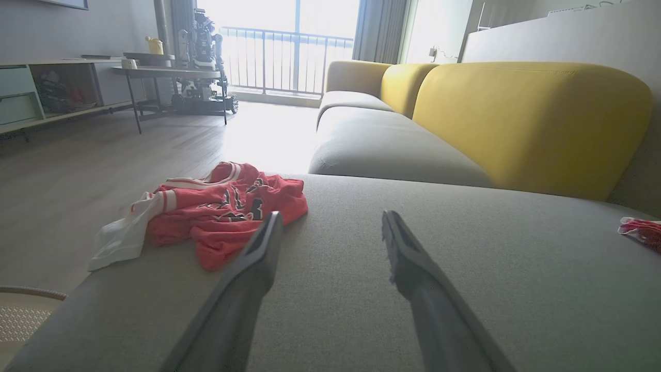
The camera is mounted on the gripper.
Range to the spot at pixel x=150, y=140?
The depth is 5.7 feet.

I need the actual distance from the spot at pixel x=153, y=298 to the spot at pixel x=139, y=160, not the on-screen one.
Around 5.0 feet.

Tell me: the spot at pixel x=139, y=160 or the spot at pixel x=392, y=68, which is nearer the camera?
Looks like the spot at pixel x=139, y=160.

Identify whichever of the spot at pixel x=263, y=104 and the spot at pixel x=265, y=136 lies farther from the camera.
The spot at pixel x=263, y=104 sits farther back.

whether the spot at pixel x=310, y=247 is farther from the viewer than the spot at pixel x=153, y=298
(Y/N)
Y

What is the true 3D distance from the spot at pixel x=310, y=247 to the spot at pixel x=150, y=140?
Approximately 6.3 feet.

distance from the spot at pixel x=265, y=136 to the spot at pixel x=263, y=104?
Around 5.1 feet.

